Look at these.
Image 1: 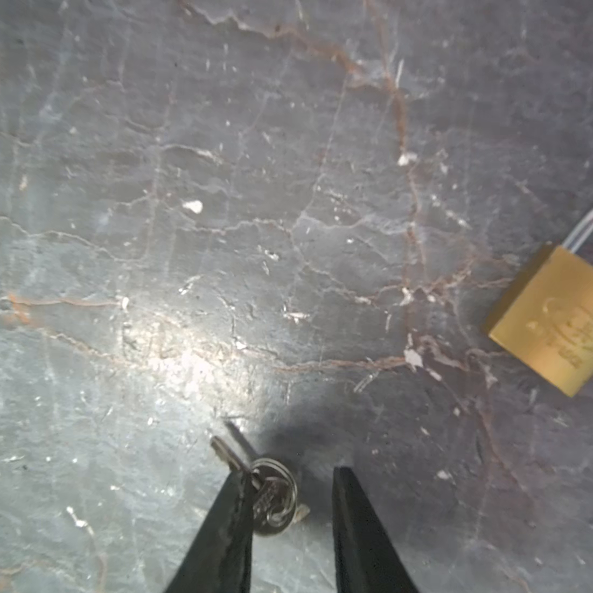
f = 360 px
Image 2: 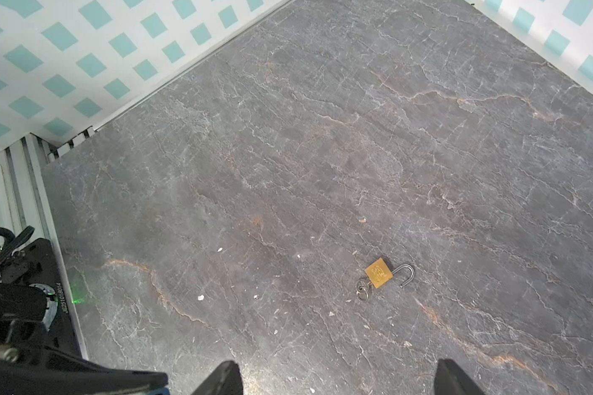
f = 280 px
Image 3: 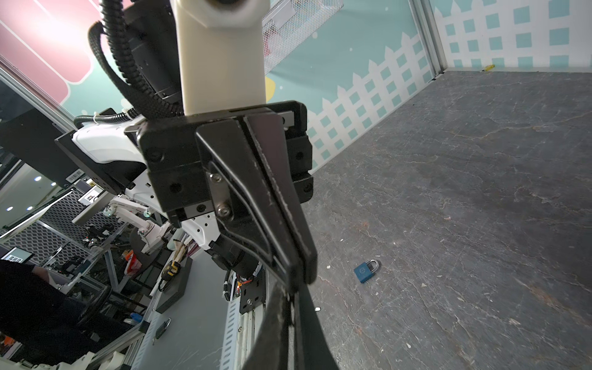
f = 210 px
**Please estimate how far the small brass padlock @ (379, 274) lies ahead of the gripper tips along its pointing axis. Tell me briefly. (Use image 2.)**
7.9 inches forward.

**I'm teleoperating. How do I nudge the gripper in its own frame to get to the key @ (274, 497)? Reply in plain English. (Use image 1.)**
0.2 inches to the left, 0.5 inches down and 0.3 inches forward to reach the key @ (274, 497).

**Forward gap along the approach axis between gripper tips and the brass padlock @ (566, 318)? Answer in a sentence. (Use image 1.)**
It's 0.3 inches.

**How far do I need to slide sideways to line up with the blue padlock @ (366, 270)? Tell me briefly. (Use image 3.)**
Roughly 5.2 inches to the right.

